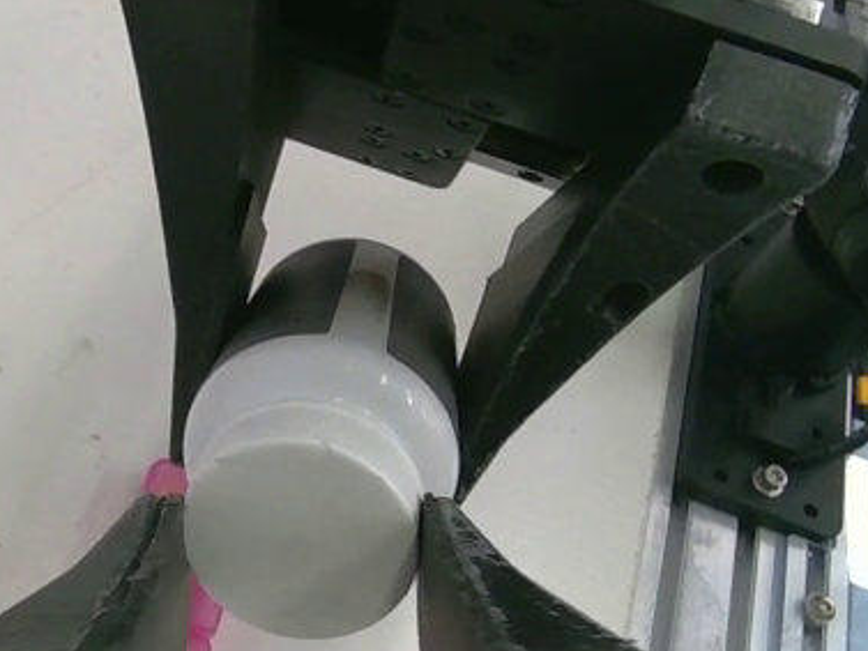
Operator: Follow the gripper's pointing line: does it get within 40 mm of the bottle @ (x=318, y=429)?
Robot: yes
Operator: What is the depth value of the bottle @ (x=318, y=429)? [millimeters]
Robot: 139 mm
